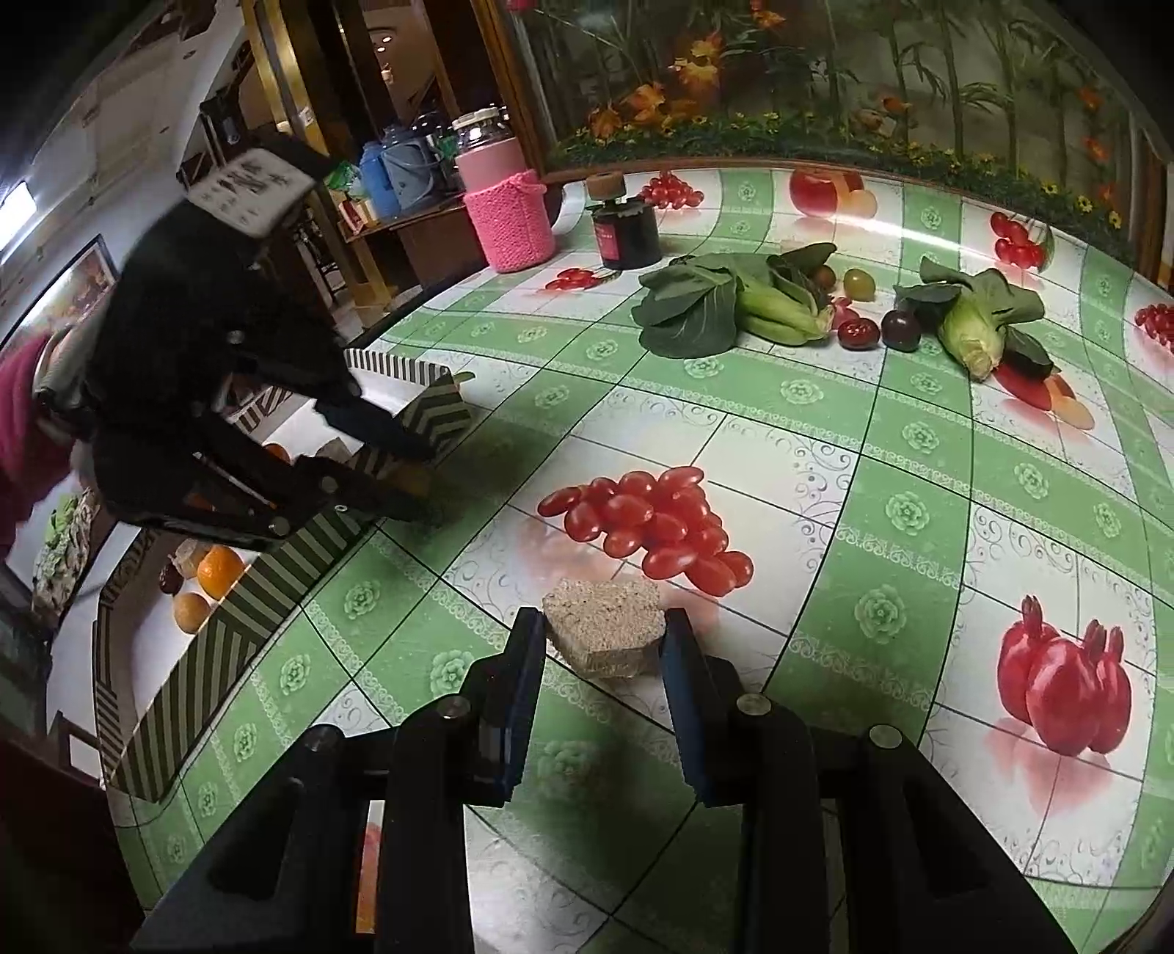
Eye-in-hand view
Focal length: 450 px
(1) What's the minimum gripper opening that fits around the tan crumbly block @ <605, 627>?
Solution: About 0.03 m.
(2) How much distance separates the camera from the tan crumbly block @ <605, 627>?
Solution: About 0.11 m.
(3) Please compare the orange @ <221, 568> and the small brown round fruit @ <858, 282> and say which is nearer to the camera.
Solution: The orange.
